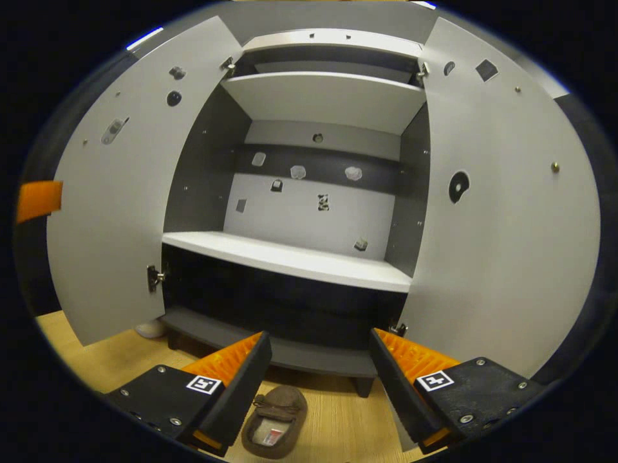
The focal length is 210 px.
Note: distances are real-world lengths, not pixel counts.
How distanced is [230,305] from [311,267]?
0.32m

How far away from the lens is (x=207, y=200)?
0.52 metres

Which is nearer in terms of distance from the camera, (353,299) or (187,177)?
(187,177)

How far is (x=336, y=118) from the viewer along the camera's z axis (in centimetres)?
55.0

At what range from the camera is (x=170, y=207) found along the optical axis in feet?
1.21

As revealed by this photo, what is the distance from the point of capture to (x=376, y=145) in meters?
0.57

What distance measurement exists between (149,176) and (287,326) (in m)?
0.48

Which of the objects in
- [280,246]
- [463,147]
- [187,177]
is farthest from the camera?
[280,246]

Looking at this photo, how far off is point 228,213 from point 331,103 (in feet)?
1.64

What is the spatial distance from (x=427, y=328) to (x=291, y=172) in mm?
577

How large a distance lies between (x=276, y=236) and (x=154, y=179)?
1.330 ft

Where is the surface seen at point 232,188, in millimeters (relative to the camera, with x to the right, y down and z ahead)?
(-254, -164, 637)

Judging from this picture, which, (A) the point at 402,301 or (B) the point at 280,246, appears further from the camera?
(B) the point at 280,246

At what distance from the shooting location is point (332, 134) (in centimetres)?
59.2

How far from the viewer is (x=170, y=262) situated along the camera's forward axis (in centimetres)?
38.7

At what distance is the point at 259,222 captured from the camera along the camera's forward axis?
0.63 metres

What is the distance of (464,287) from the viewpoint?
0.15m

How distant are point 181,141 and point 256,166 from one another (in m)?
0.31

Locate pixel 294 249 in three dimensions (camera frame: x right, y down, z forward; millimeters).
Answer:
(-37, 53, 526)

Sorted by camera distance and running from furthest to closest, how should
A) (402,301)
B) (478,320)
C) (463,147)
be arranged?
(402,301) > (463,147) > (478,320)

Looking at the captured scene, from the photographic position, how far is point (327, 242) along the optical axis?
60.6cm

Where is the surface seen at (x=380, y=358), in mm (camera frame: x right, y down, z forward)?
(47, 97, 108)
